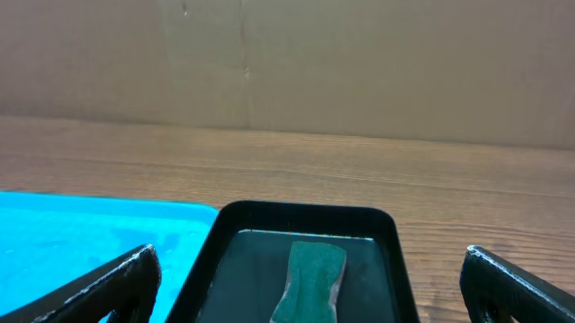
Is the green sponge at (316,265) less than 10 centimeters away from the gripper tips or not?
No
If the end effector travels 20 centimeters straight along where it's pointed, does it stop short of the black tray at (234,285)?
No
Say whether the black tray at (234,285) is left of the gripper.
Yes
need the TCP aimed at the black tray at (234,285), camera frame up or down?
Down
